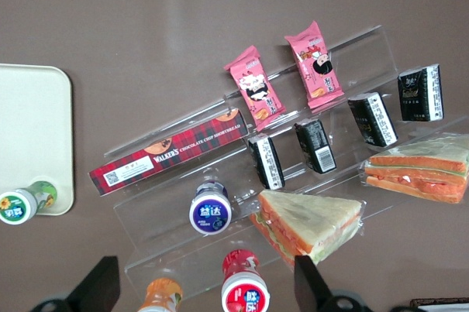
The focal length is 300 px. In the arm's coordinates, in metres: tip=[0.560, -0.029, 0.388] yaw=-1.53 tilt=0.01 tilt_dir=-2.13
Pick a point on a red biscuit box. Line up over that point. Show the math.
Red biscuit box: at (167, 158)
Spot straight below the gripper: (222, 157)
Offset right in the image ~ -0.076 m
Offset up in the image ~ 0.014 m
Image right, in the arm's axes = (cos(yaw), sin(yaw)) = (cos(-1.53), sin(-1.53)) = (0.041, -0.999)
Image up, in the arm's axes = (-sin(yaw), cos(yaw)) = (0.999, 0.041)
Move = offset right * image right + offset up * image up = -0.076 * (0.041, -0.999) + 0.014 * (0.999, 0.041) = (0.011, 0.076) m
New position = tip + move = (0.560, -0.029) + (0.011, 0.076) = (0.571, 0.047) m
Length of the move = sqrt(0.011**2 + 0.076**2) = 0.077 m
Lined up already (within 0.02 m)? 0.077 >= 0.02, so no
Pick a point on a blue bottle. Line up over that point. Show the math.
Blue bottle: at (209, 210)
Spot straight below the gripper: (222, 157)
Offset right in the image ~ -0.014 m
Offset up in the image ~ -0.047 m
Image right, in the arm's axes = (cos(yaw), sin(yaw)) = (cos(-1.53), sin(-1.53)) = (0.041, -0.999)
Image up, in the arm's axes = (-sin(yaw), cos(yaw)) = (0.999, 0.041)
Move = offset right * image right + offset up * image up = -0.014 * (0.041, -0.999) + (-0.047) * (0.999, 0.041) = (-0.048, 0.012) m
New position = tip + move = (0.560, -0.029) + (-0.048, 0.012) = (0.512, -0.017) m
Length of the move = sqrt((-0.048)**2 + 0.012**2) = 0.049 m
Lined up already (within 0.02 m)? 0.049 >= 0.02, so no
